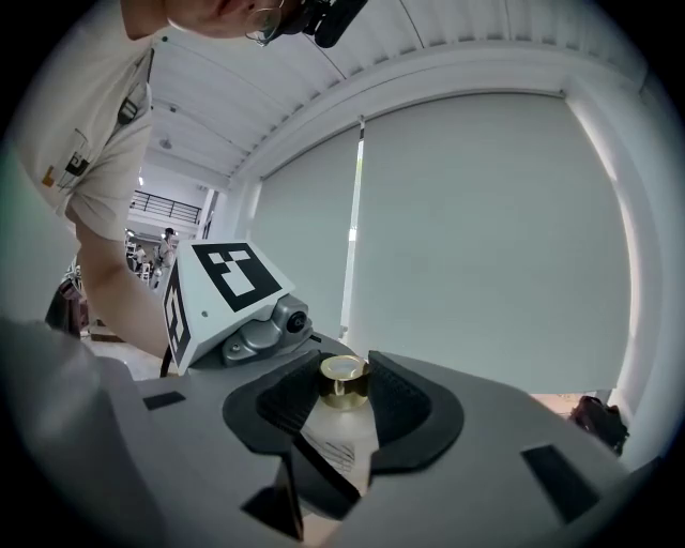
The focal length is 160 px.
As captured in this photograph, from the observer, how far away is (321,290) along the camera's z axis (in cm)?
117.8

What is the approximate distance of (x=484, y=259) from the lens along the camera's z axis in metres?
0.627

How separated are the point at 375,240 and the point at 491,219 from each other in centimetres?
64.9

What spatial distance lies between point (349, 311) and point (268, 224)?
4.943 feet

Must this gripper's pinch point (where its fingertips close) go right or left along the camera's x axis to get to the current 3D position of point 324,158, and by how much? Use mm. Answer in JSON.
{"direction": "left", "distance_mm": 195}

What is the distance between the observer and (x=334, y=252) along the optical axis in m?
1.159

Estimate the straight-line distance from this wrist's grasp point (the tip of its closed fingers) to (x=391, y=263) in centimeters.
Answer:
84.4

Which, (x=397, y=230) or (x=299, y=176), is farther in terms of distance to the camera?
(x=299, y=176)

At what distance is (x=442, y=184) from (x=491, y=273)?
0.540 meters

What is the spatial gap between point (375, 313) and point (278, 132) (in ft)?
7.469

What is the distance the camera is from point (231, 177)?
2.571 m

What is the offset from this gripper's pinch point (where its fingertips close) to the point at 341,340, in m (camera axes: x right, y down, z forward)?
(-0.016, 0.431, 0.914)

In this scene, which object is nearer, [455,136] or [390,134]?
[455,136]

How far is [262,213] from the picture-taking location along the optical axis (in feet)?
6.535

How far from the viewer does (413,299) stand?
80.3 cm

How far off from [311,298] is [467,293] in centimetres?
101.2

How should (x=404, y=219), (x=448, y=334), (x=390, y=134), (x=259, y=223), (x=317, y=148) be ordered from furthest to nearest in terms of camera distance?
(x=259, y=223) > (x=317, y=148) > (x=390, y=134) > (x=404, y=219) > (x=448, y=334)

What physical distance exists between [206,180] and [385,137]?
328.4 cm

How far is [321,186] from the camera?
1.359 meters

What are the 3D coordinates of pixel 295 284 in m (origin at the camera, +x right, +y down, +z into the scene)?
(-0.425, 0.140, 1.355)

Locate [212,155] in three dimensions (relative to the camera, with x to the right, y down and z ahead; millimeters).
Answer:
(-2245, -1895, 1940)

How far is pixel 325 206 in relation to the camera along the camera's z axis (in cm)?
128.3

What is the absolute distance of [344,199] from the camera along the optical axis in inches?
46.43

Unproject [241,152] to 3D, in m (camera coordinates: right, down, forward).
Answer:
(-1.686, -1.869, 2.028)

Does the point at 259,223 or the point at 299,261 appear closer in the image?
the point at 299,261

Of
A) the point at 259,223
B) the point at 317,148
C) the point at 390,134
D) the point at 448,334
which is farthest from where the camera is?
the point at 259,223

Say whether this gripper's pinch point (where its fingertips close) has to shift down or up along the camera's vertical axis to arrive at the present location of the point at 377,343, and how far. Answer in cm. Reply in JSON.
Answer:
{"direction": "down", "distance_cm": 38.1}
